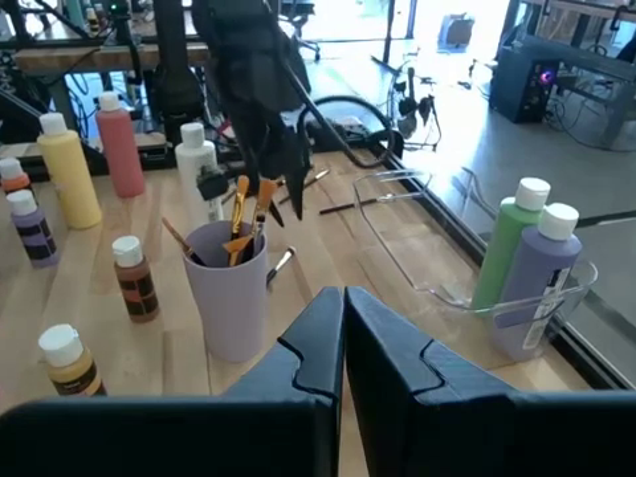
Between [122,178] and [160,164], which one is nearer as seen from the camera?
[122,178]

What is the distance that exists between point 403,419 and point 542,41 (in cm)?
374.8

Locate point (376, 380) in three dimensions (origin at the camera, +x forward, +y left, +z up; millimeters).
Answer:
(76, -10, -25)

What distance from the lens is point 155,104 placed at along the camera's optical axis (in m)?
0.721

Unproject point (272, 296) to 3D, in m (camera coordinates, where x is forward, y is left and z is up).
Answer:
(0.517, 0.055, -0.069)

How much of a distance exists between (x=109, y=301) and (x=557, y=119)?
3.564 meters

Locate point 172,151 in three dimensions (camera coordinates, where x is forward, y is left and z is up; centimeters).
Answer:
(79.2, 27.0, 16.1)

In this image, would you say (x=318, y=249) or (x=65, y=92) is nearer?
(x=318, y=249)

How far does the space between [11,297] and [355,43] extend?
16.046ft

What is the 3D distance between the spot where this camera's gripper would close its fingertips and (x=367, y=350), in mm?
29

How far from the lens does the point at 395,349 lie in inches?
2.83

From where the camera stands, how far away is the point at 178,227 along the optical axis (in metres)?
0.630

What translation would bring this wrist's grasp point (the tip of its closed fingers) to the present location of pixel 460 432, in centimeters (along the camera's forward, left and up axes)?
(-6.4, -0.7, -0.2)

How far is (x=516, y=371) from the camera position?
0.436 m

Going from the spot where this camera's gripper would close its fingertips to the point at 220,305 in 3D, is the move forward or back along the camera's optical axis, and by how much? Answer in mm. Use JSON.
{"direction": "forward", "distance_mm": 282}

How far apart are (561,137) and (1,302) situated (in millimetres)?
3450

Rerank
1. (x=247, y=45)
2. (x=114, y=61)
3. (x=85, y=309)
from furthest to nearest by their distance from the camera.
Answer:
(x=114, y=61), (x=85, y=309), (x=247, y=45)

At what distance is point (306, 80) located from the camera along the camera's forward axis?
420mm

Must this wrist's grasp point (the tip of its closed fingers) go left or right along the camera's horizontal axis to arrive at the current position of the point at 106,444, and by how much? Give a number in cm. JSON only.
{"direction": "left", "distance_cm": 2.6}

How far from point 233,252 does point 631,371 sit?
63.45 inches

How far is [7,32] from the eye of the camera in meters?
1.551

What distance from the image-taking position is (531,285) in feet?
1.294

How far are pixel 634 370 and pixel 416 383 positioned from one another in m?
1.797

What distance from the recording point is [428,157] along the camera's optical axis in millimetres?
2746

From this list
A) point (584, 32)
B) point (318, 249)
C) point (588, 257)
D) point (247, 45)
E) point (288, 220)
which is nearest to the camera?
point (247, 45)

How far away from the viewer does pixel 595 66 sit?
2.853 meters
